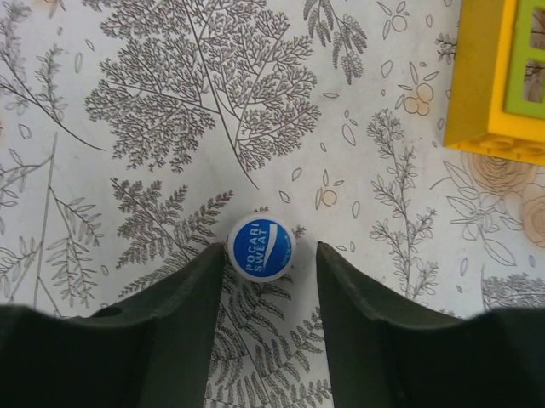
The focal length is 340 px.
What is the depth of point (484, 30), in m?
0.147
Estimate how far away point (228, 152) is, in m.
0.156
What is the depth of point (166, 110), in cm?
15.4
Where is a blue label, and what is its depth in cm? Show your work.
Pixel: (261, 246)
Edge pixels: (233, 248), (291, 248)
Size in pixels = 291 - 233 = 58 px
Actual size ≈ 2.3 cm
Distance from the camera = focal length × actual size / size in pixels = 340 × 2.3 / 58 = 13.5 cm
